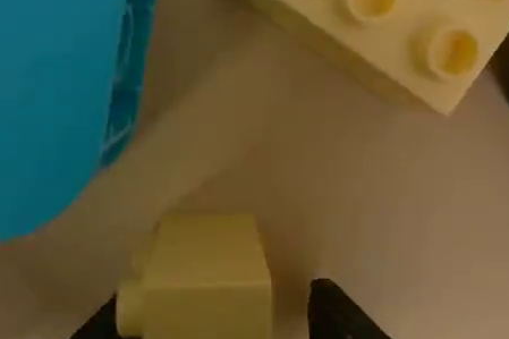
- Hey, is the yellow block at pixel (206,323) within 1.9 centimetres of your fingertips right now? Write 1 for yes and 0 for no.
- 0
